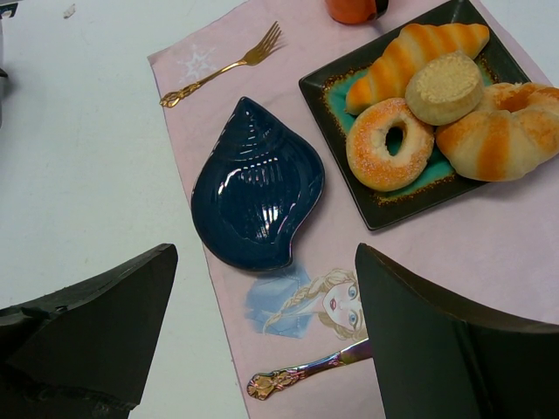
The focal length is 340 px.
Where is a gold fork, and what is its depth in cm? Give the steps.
Location: (260, 51)
Edges: (169, 107), (281, 33)
Apparent size = √((281 - 169)² + (107 - 33)²) = 134 px
Physical size ≈ 18.9 cm
Depth = focal length · physical size / apparent size = 340 · 18.9 / 134 = 48.0 cm
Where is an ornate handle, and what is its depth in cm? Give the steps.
Location: (265, 384)
Edges: (248, 392), (338, 352)
Apparent size = √((338 - 248)² + (392 - 352)²) = 98 px
Physical size ≈ 10.8 cm
Depth = focal length · physical size / apparent size = 340 · 10.8 / 98 = 37.5 cm
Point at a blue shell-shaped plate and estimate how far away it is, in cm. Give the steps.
Location: (258, 185)
Edges: (223, 261), (289, 129)
Apparent size = √((289 - 223)² + (261 - 129)²) = 148 px
Physical size ≈ 16.9 cm
Depth = focal length · physical size / apparent size = 340 · 16.9 / 148 = 38.8 cm
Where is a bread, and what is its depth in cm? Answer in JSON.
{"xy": [420, 44], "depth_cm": 33.9}
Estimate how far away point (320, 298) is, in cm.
36.7
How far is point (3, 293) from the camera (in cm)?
51.1
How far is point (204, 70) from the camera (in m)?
0.49
